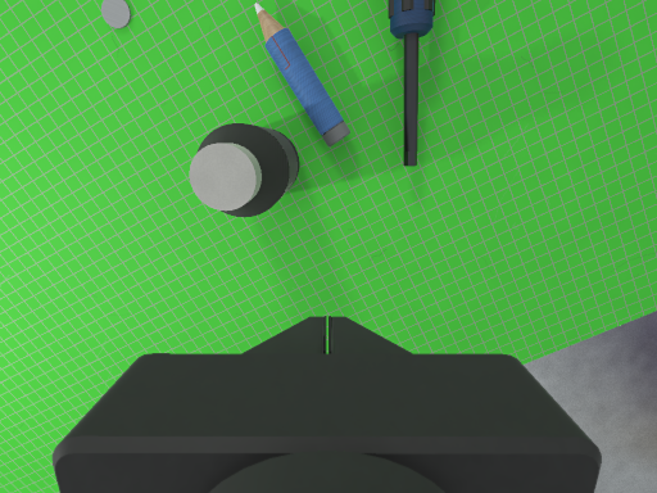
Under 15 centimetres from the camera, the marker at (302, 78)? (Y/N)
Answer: N.
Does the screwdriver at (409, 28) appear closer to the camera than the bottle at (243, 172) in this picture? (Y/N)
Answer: N.
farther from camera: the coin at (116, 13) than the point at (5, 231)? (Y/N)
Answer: N.
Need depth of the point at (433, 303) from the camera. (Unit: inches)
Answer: That's 11.4 inches.
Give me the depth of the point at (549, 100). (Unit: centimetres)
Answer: Estimated at 24.5 centimetres.
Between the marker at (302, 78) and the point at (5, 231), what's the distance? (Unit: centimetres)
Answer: Close to 26.0 centimetres.
